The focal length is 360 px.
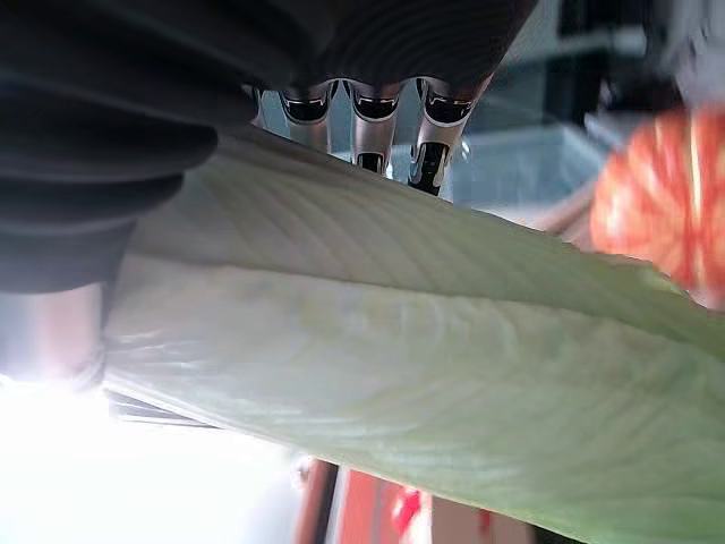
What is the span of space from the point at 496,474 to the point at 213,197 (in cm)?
11.3

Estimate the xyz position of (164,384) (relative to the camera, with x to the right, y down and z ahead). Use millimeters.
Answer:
(-45, 24, 92)

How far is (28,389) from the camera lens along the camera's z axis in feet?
0.246

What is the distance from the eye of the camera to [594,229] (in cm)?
57.9

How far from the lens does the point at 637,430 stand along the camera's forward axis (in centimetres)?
10.3

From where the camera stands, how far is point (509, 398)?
0.099 m

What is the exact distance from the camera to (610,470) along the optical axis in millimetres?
106

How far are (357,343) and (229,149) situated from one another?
5.6cm

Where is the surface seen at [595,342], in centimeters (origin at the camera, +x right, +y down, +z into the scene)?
(7.4, 1.6, 10.6)

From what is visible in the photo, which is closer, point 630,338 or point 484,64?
point 484,64

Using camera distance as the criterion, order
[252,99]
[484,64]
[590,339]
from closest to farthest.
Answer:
1. [252,99]
2. [484,64]
3. [590,339]

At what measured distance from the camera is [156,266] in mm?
84

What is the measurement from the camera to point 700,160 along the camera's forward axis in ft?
1.422

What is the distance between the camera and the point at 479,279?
0.101 metres

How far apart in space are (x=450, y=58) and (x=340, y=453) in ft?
0.357

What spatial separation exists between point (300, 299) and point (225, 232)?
0.92 inches

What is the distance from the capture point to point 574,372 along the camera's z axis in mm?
102

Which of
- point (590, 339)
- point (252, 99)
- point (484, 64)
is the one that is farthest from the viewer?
point (590, 339)

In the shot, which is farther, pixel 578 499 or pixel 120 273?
pixel 578 499

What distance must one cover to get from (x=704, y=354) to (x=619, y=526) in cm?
6.1

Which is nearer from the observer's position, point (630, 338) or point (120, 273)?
point (120, 273)

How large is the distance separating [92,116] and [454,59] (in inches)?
2.86

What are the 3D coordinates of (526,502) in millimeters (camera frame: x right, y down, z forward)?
(56, 66, 112)
